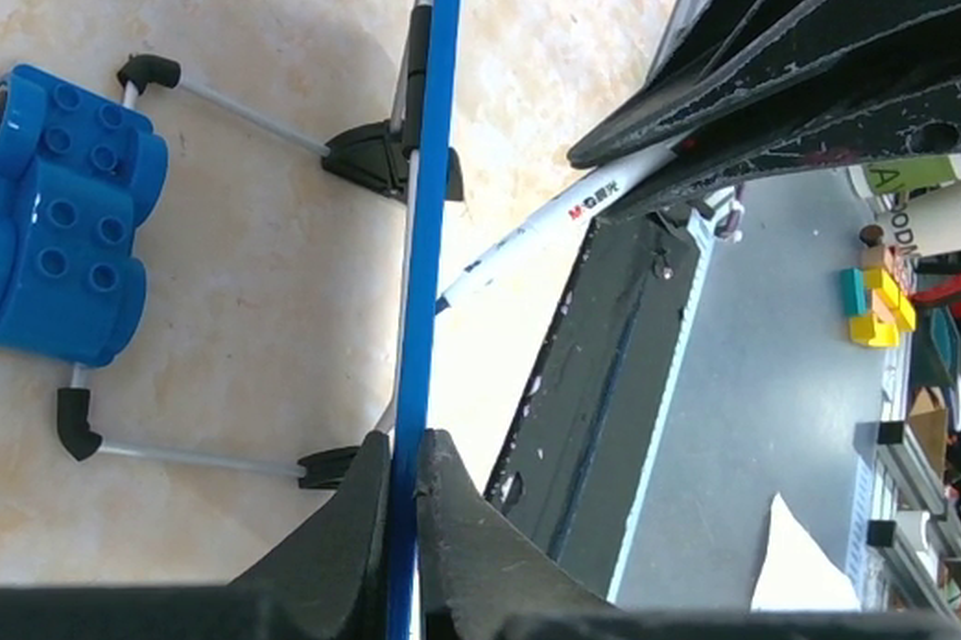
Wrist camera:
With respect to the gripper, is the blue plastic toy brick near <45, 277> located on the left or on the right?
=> Left
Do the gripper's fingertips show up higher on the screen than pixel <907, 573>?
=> Yes
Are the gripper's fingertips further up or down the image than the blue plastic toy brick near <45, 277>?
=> Down
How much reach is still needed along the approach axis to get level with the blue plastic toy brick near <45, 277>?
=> 87 millimetres
